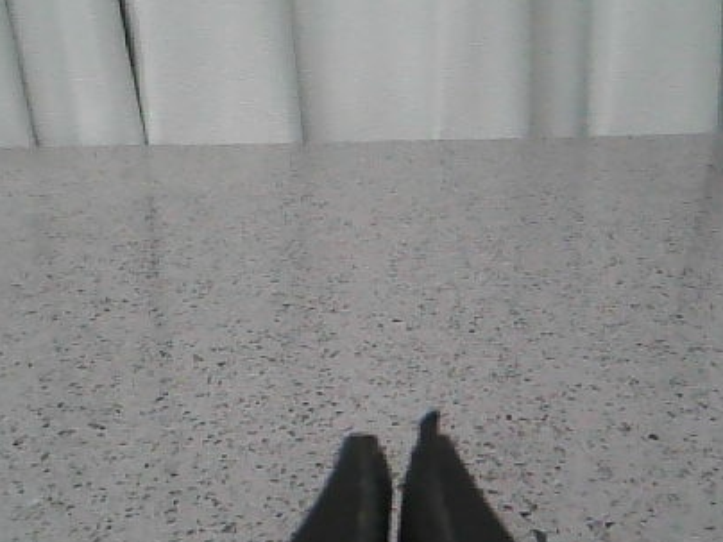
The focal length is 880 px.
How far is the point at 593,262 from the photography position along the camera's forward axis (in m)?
0.408

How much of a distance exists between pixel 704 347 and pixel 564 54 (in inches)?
13.09

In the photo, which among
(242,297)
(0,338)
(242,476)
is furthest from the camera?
(242,297)

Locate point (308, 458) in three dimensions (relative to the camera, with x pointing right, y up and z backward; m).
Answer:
(-0.016, -0.058, -0.277)

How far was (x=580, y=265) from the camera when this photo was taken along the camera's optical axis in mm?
404

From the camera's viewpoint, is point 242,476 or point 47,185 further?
point 47,185

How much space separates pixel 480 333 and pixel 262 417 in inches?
3.82

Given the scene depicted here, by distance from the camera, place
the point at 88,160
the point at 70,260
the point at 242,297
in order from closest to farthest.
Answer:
1. the point at 242,297
2. the point at 70,260
3. the point at 88,160

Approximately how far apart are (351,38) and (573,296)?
307mm

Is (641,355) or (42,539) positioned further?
(641,355)

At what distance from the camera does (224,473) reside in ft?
0.894

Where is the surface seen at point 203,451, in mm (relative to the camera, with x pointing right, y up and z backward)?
(-50, -57, -284)

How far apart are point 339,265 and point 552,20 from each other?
0.292 metres

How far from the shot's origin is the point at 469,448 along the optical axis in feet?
0.912

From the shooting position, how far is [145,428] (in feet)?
0.972

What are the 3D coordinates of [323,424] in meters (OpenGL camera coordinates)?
(-0.013, -0.051, -0.294)

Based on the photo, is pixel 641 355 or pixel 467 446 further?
pixel 641 355

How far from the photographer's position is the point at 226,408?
1.003 feet

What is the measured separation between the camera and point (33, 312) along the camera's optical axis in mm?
382

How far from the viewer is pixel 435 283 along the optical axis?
15.48 inches

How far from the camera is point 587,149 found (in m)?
0.576

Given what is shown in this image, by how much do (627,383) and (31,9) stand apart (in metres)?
0.458

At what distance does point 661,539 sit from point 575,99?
0.434 metres
